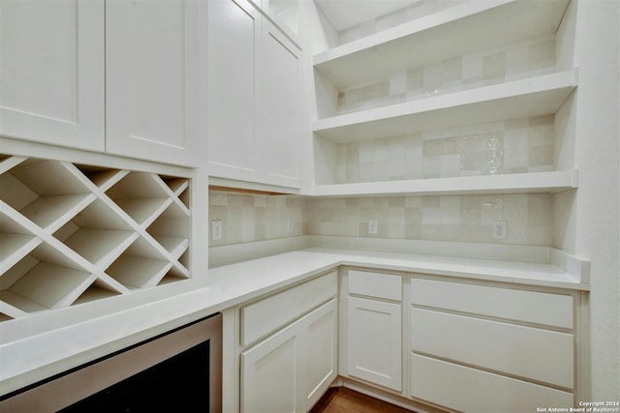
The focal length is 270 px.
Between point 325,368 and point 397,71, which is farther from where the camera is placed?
point 397,71

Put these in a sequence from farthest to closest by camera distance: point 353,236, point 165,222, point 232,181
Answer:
point 353,236, point 232,181, point 165,222

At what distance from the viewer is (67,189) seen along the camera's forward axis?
2.67ft

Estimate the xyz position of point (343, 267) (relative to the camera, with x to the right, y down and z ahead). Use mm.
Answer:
(219, 400, 1778)

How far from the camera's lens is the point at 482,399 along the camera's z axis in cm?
139

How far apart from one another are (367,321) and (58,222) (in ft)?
5.13

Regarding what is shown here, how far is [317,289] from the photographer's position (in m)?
1.54

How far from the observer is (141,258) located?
103cm

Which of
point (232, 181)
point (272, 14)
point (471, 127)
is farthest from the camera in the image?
point (471, 127)

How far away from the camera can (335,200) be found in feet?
7.93

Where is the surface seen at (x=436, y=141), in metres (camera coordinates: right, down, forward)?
(0.95, -0.49, 2.03)

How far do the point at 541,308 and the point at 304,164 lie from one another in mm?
1541

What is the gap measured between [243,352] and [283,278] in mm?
349

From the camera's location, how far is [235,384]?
3.33 ft

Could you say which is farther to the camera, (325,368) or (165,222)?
(325,368)

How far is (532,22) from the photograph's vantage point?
1.60 metres

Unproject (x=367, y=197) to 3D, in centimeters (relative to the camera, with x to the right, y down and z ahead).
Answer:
(48, -7, 227)

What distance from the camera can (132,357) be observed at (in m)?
0.70

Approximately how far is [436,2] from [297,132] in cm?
147

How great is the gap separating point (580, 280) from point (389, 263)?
838 millimetres

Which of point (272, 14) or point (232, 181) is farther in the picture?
point (272, 14)

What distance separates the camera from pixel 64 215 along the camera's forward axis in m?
0.71

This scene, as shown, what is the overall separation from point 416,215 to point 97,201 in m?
1.92
